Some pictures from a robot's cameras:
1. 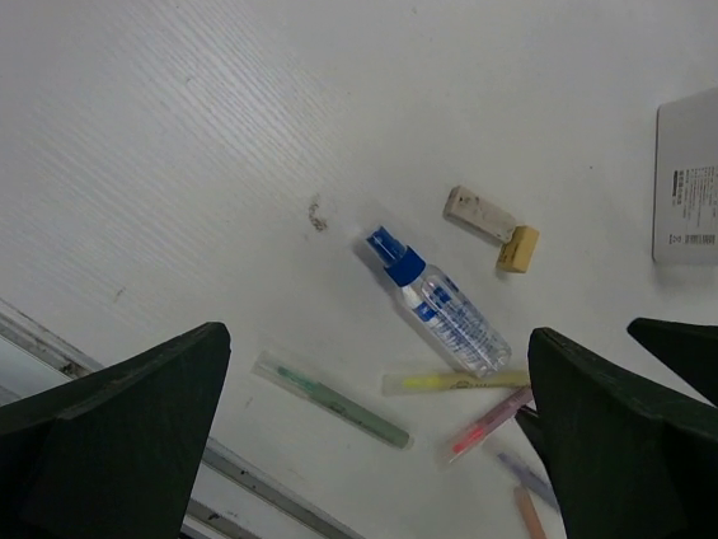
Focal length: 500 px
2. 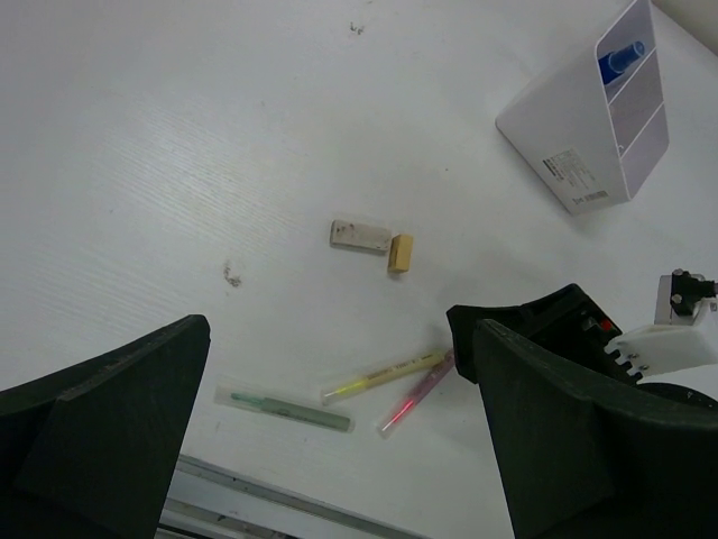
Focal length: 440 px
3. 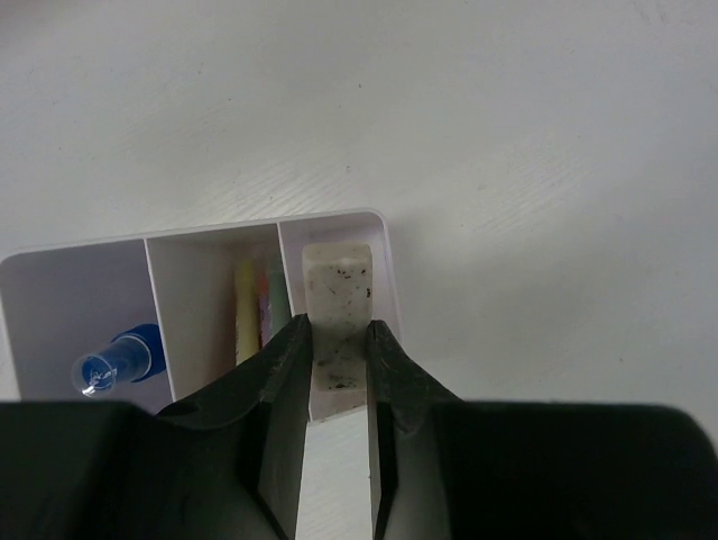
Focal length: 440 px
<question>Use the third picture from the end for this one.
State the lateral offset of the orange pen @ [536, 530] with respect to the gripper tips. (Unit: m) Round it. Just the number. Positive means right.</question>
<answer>+0.12</answer>
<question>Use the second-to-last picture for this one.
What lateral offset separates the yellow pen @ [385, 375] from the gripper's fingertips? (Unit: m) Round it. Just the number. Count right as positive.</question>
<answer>+0.03</answer>
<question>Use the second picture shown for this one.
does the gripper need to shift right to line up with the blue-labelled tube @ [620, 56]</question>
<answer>yes</answer>
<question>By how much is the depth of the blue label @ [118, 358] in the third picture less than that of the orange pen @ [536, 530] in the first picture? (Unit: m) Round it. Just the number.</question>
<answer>0.22</answer>
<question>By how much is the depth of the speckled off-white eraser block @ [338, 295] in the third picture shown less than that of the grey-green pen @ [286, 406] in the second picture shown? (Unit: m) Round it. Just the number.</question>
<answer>0.22</answer>
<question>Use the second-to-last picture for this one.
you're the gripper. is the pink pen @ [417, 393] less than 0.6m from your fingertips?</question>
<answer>yes</answer>
